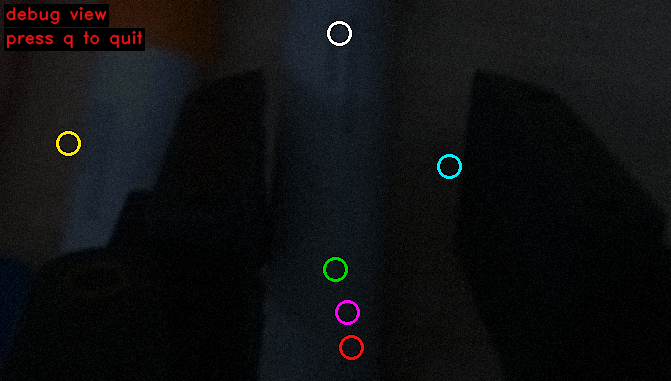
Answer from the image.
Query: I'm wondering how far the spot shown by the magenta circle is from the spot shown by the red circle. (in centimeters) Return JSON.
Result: {"estimate_cm": 0.6}
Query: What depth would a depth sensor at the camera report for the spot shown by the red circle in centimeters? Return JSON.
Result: {"estimate_cm": 10.0}
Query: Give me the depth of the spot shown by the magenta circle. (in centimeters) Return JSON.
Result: {"estimate_cm": 9.6}
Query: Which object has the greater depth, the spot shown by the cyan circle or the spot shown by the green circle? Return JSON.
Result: {"estimate": "spot shown by the cyan circle"}
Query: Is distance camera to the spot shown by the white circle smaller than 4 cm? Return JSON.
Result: {"estimate": false}
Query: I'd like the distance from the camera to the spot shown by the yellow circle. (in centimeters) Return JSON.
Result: {"estimate_cm": 12.2}
